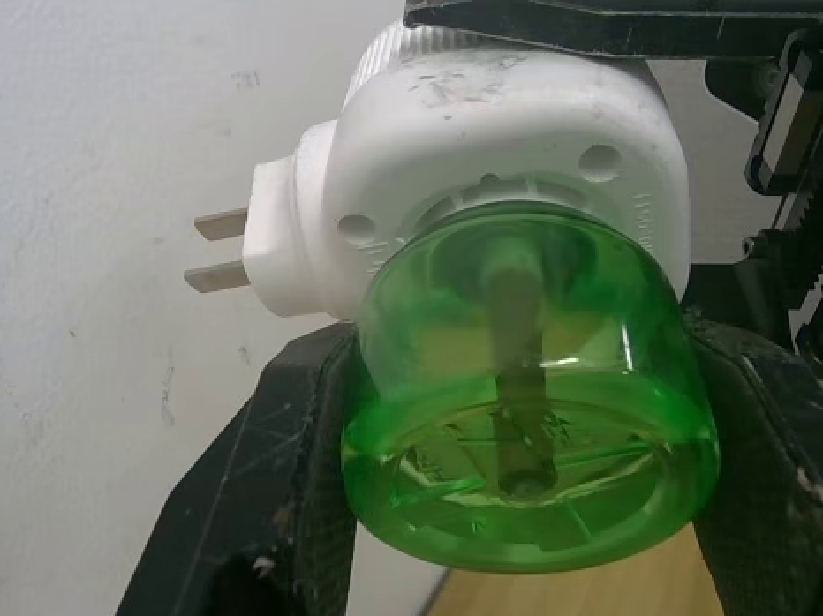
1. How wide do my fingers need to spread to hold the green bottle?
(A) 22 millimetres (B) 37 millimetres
B
